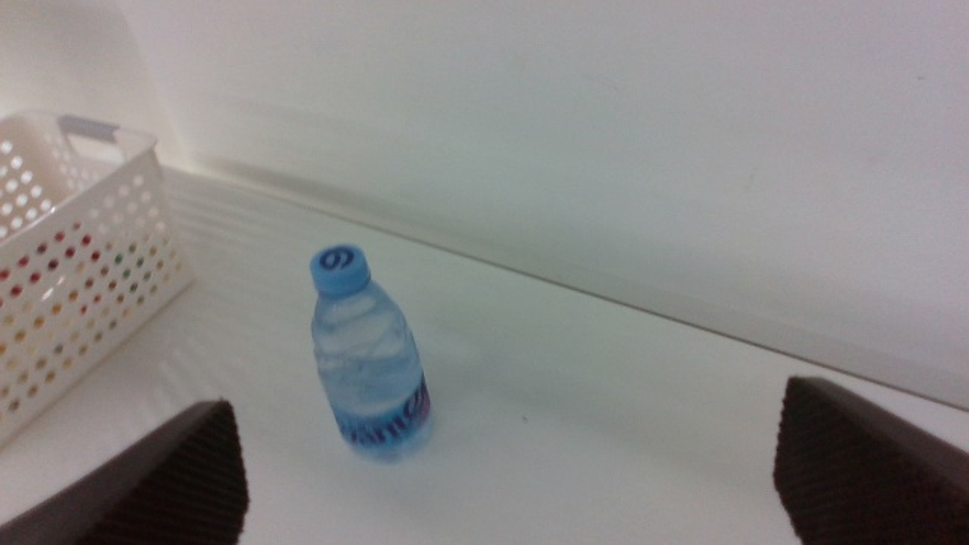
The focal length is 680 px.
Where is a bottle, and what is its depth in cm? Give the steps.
Position in the image: (365, 348)
Opposite edges: (318, 366), (413, 338)
Span in the image = sqrt((413 - 318)^2 + (366 - 338)^2) = 99 px
True span ≈ 6.2 cm
Distance from the camera = focal length * true span / span in the image = 680 * 6.2 / 99 = 42.6 cm
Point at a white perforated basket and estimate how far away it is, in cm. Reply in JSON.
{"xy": [93, 259], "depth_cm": 55.9}
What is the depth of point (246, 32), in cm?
65.3
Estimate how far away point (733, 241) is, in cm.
54.1
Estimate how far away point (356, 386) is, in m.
0.431
